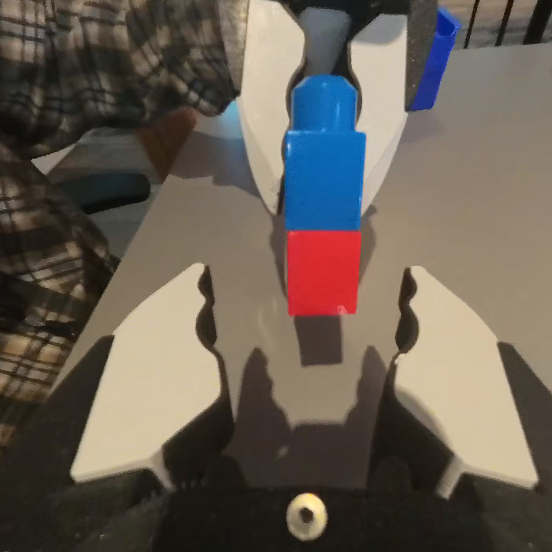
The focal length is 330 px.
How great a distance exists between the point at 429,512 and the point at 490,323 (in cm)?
25.6

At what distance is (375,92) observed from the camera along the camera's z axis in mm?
154

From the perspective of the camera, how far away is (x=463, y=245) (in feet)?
1.011

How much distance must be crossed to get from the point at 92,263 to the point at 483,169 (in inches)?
19.00

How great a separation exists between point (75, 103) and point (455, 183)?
42.4 centimetres

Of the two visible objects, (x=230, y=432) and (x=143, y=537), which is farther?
(x=230, y=432)

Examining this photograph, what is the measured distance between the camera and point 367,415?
0.225 m

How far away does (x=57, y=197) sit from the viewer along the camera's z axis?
40.5 cm

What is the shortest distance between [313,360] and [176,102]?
306mm

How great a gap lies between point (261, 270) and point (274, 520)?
288 millimetres

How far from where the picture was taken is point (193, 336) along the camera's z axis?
3.54 inches

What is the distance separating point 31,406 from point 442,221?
1.434ft

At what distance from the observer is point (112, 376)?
0.079 meters

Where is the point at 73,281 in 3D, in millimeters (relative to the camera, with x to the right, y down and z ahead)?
(-218, 7, 388)

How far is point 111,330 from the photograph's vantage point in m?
0.315

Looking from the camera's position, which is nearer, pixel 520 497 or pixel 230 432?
pixel 520 497

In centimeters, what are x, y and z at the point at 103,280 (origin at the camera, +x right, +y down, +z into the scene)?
(-20.9, 0.8, 43.4)

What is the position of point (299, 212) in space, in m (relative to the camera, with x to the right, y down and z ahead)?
(0.010, -0.025, 0.134)

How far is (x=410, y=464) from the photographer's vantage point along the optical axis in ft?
0.216

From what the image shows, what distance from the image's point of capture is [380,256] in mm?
316
